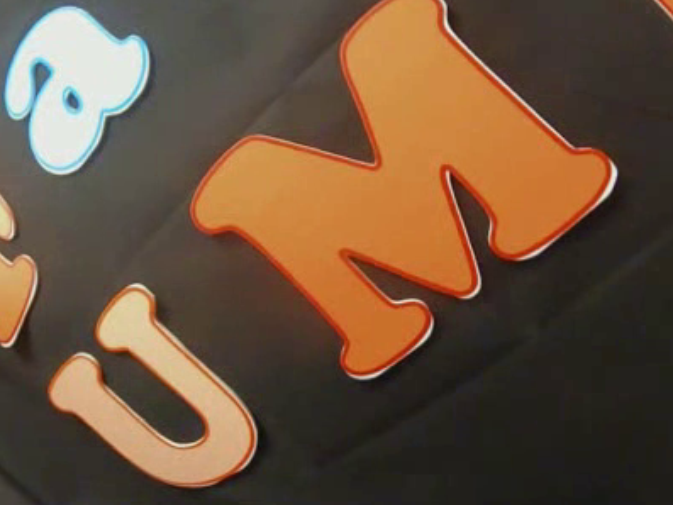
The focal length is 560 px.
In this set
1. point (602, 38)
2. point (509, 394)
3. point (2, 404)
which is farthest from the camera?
point (2, 404)

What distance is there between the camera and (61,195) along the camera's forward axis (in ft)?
2.26

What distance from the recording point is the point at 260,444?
27.06 inches

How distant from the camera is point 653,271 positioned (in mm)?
536

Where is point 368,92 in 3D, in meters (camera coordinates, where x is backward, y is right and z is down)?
(-0.572, 0.040, -0.199)

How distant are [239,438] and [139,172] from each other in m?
0.43

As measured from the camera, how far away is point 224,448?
69.9 centimetres

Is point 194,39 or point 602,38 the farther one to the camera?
point 194,39

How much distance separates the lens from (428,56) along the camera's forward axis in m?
0.55

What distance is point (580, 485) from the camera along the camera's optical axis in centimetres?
60.7

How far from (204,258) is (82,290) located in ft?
0.68

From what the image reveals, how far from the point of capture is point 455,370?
2.016ft

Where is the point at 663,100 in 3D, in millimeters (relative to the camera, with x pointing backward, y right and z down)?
(-490, 360, -193)

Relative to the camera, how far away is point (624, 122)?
1.671 ft

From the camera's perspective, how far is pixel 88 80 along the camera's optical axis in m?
0.65

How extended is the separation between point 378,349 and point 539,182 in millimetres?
283

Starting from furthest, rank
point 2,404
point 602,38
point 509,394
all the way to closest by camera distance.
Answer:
1. point 2,404
2. point 509,394
3. point 602,38

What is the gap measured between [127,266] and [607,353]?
61.4 cm

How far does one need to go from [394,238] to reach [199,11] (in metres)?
0.39

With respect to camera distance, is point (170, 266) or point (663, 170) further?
point (170, 266)

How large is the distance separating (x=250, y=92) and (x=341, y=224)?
0.20 meters

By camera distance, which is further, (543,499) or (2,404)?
(2,404)

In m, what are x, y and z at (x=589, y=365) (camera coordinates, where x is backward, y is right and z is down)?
(-0.577, 0.301, 0.138)
